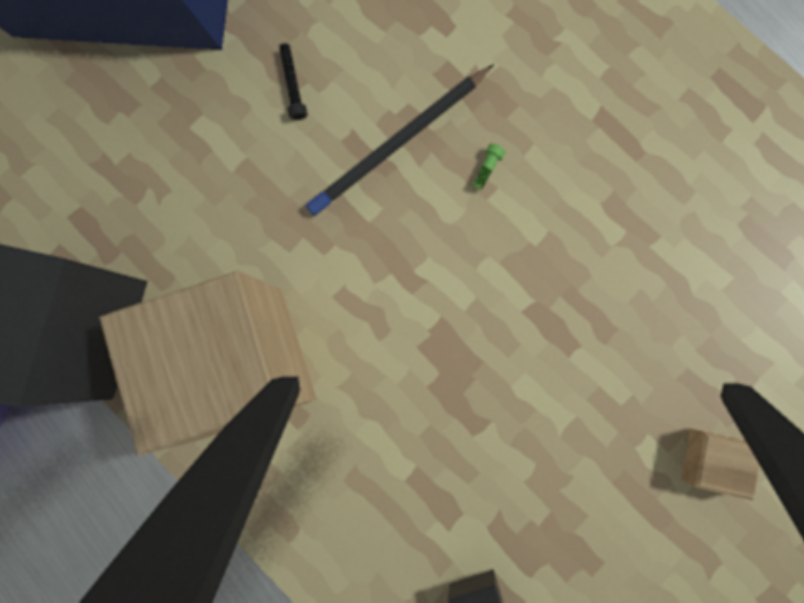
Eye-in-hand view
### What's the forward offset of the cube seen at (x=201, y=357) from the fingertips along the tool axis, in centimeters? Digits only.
8.2

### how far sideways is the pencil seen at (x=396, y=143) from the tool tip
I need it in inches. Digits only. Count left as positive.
+1.8

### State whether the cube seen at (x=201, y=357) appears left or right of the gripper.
left

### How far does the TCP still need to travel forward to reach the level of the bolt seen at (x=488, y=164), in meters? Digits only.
0.176

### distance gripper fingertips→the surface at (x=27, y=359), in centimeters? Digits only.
20.0

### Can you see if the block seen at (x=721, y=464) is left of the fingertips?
no

